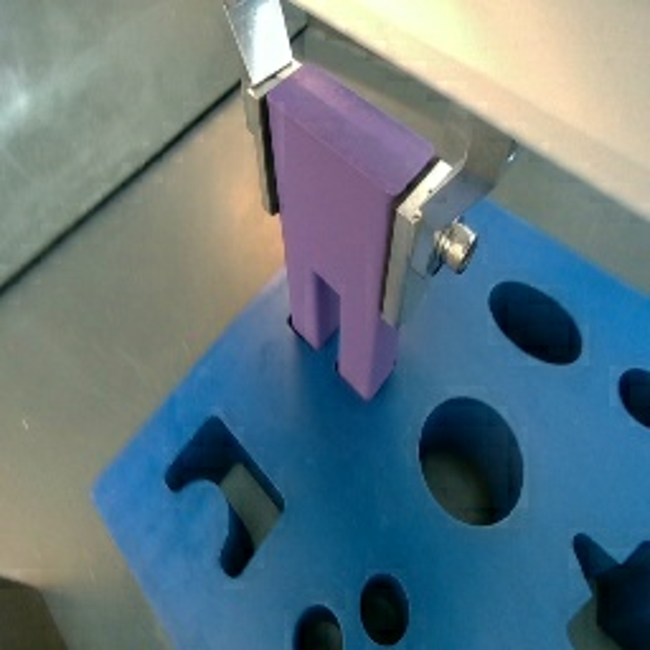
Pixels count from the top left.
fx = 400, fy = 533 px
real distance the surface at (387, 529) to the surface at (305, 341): 0.076 metres.
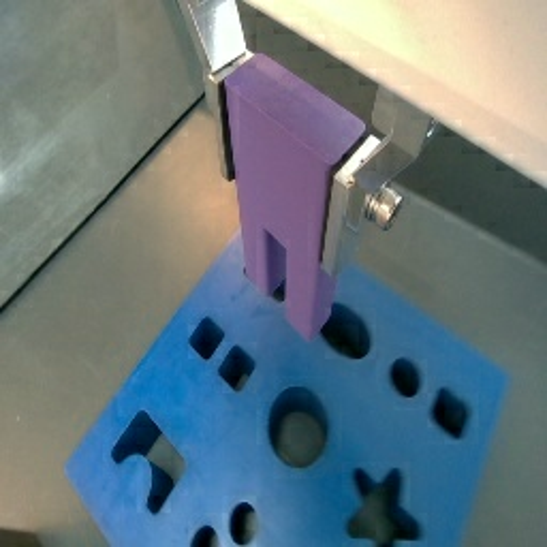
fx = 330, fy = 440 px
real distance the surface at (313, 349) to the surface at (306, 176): 0.154 metres.
